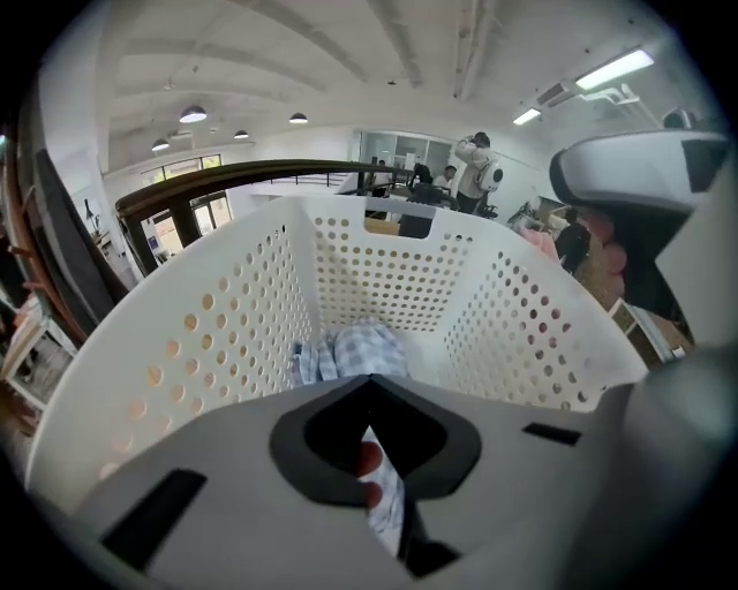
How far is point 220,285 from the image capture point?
10.5 centimetres

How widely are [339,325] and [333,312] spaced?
0.082 ft

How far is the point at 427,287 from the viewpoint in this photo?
0.753 feet

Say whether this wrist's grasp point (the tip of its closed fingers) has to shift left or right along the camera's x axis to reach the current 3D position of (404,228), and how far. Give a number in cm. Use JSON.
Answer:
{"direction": "right", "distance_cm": 10.7}

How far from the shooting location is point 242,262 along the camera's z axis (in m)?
0.120

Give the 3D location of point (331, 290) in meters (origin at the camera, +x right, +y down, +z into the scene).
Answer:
(-0.053, -0.001, 0.242)

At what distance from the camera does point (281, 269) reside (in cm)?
16.1

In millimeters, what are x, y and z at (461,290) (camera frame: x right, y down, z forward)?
(128, -1, 224)

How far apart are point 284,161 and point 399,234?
601mm

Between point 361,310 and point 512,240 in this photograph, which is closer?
point 512,240

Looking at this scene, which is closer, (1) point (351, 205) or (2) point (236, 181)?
(1) point (351, 205)

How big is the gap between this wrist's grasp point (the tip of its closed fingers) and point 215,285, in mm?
133

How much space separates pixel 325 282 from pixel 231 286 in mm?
132

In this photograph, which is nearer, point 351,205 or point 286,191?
point 351,205

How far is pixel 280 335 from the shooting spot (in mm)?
165

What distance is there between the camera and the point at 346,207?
183 mm

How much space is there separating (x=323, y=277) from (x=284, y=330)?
89 millimetres

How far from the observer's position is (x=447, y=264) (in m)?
0.211

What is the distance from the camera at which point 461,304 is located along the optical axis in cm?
22.9

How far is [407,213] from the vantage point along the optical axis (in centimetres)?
18.7

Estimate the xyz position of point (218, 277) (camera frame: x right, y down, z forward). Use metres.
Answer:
(-0.110, -0.011, 0.103)

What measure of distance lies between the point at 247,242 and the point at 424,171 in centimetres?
337.7

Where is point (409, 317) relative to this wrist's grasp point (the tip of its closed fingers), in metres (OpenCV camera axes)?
(0.054, -0.014, 0.148)

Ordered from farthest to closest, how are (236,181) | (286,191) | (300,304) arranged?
(286,191) → (236,181) → (300,304)

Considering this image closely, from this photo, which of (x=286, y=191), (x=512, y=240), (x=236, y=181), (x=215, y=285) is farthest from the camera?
(x=286, y=191)

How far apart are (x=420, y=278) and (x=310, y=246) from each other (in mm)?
146
